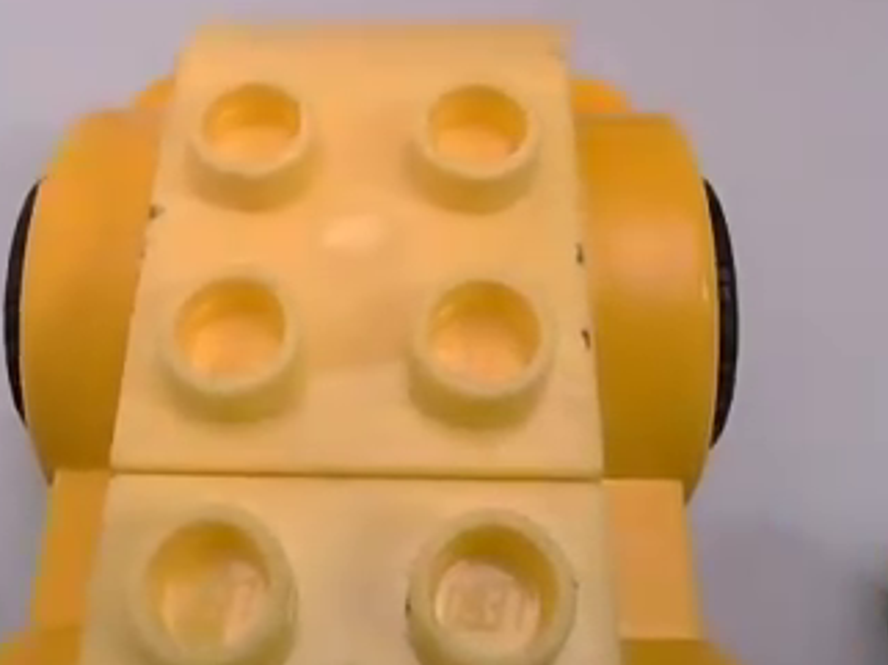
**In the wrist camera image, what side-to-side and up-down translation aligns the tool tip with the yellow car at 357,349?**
Left: 0.2 cm / up: 3.1 cm

